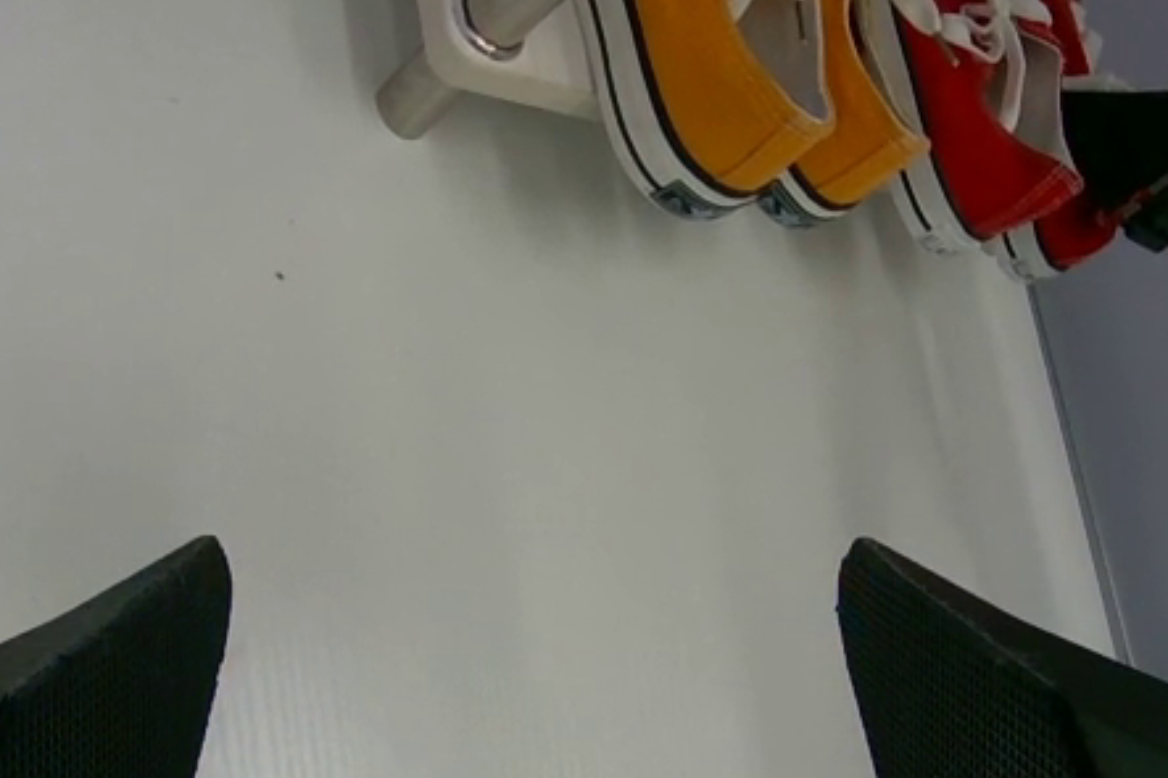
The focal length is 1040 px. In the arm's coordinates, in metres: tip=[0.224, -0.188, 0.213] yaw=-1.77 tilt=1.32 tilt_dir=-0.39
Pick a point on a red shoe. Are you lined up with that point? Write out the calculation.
Red shoe: pixel (950, 61)
Spot straight below the gripper: (125, 714)
Gap right in the picture ≈ 0.305 m
Gap up in the picture ≈ 0.319 m
Picture right, in the arm's axes = (cos(yaw), sin(yaw)) = (cos(-1.77), sin(-1.77)) = (-0.198, -0.980)
Picture up, in the arm's axes = (-sin(yaw), cos(yaw)) = (0.980, -0.198)
Move = gap right * picture right + gap up * picture up = 0.305 * (-0.198, -0.980) + 0.319 * (0.980, -0.198) = (0.252, -0.362) m
Goal = tip + move = (0.224, -0.188) + (0.252, -0.362) = (0.476, -0.550) m
Length of the move = sqrt(0.252^2 + (-0.362)^2) = 0.441 m
Lined up (within 0.02 m)? 0.441 >= 0.02, so no
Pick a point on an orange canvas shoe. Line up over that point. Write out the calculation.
Orange canvas shoe: pixel (702, 9)
Spot straight below the gripper: (125, 714)
Gap right in the picture ≈ 0.125 m
Gap up in the picture ≈ 0.239 m
Picture right, in the arm's axes = (cos(yaw), sin(yaw)) = (cos(-1.77), sin(-1.77)) = (-0.198, -0.980)
Picture up, in the arm's axes = (-sin(yaw), cos(yaw)) = (0.980, -0.198)
Move = gap right * picture right + gap up * picture up = 0.125 * (-0.198, -0.980) + 0.239 * (0.980, -0.198) = (0.209, -0.170) m
Goal = tip + move = (0.224, -0.188) + (0.209, -0.170) = (0.433, -0.358) m
Length of the move = sqrt(0.209^2 + (-0.170)^2) = 0.269 m
Lined up to begin with (within 0.02 m)? 0.269 >= 0.02, so no
